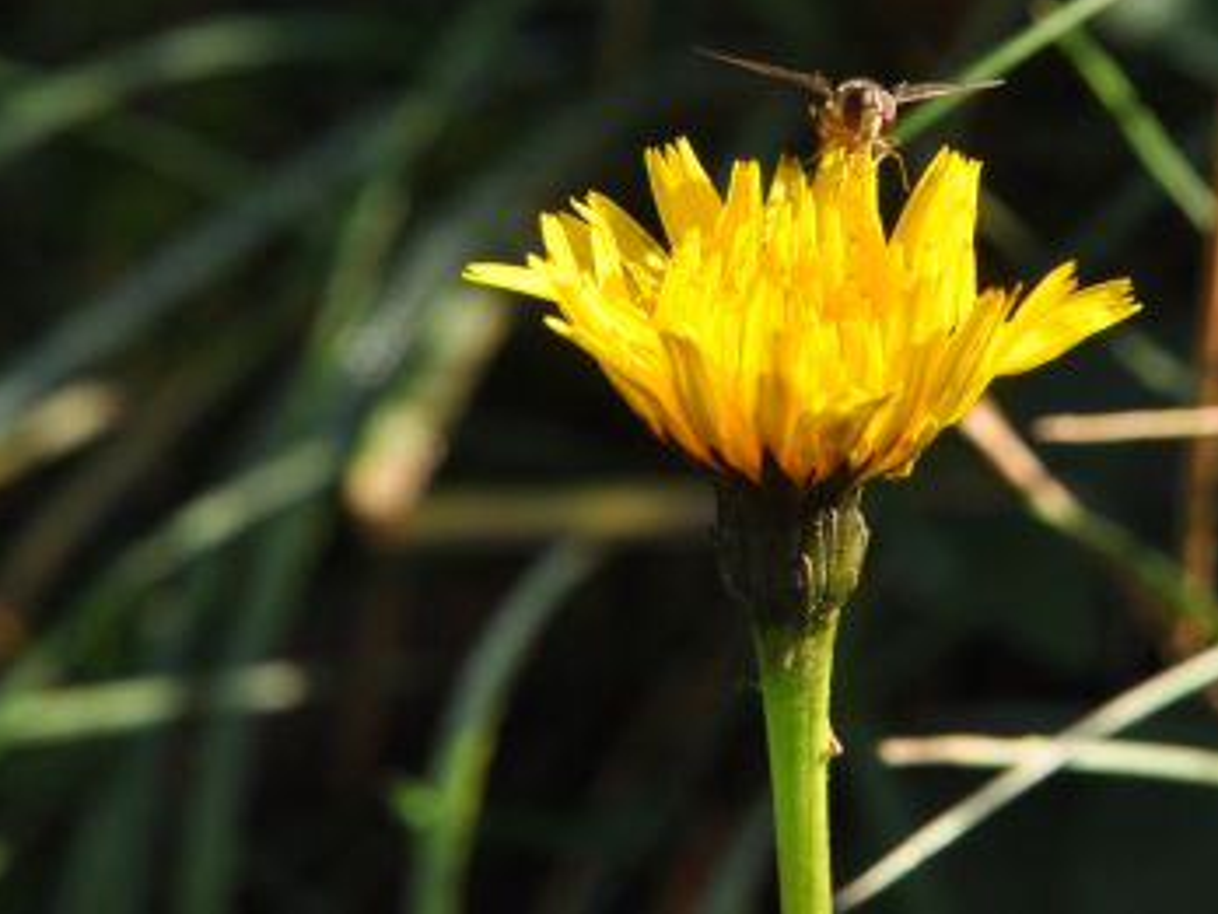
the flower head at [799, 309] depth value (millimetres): 192
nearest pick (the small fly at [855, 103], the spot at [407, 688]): small fly at [855, 103]
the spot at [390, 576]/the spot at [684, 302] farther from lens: spot at [390, 576]
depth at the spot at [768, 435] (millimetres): 192
